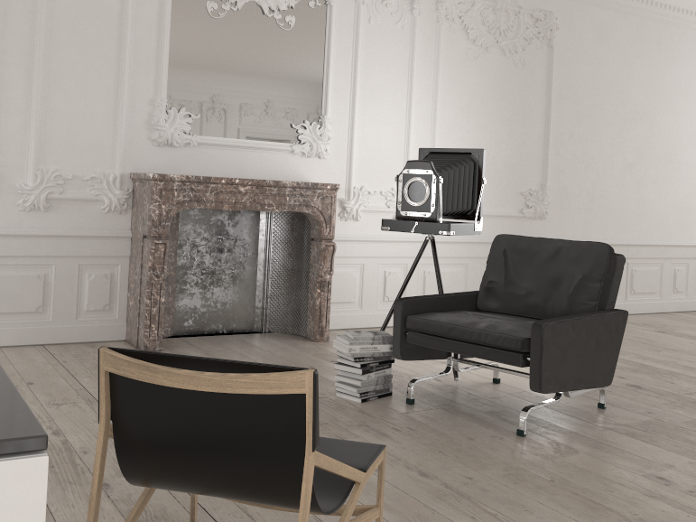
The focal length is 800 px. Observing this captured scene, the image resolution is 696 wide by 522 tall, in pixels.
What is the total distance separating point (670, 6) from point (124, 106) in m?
6.27

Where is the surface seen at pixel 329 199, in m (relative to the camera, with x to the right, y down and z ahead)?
(-0.14, -0.48, 6.22)

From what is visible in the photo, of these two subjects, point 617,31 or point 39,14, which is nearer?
point 39,14

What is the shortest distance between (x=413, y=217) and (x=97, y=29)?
2659 mm

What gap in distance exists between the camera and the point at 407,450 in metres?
3.78

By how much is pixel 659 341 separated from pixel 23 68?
5662 millimetres

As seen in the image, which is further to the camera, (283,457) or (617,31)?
(617,31)

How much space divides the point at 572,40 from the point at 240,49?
3710 mm

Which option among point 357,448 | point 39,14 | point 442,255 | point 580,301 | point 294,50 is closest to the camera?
point 357,448

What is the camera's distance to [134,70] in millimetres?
5796

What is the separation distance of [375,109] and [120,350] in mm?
5248

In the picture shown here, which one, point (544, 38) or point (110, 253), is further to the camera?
point (544, 38)

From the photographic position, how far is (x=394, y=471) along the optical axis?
3.48m

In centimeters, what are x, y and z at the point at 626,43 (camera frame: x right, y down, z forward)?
(302, -235, 846)

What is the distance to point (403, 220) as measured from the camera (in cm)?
523

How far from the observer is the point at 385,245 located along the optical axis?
7069 mm

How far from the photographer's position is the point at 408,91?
7.05 m

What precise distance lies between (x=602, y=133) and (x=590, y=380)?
15.5ft

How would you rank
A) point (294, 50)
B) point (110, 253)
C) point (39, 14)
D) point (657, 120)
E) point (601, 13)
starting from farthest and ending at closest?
point (657, 120) → point (601, 13) → point (294, 50) → point (110, 253) → point (39, 14)

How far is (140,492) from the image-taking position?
3114mm

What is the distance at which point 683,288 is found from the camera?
9270 millimetres

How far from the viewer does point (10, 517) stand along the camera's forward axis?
89 centimetres

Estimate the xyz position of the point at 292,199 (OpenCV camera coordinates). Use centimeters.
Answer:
(-43, -47, 605)
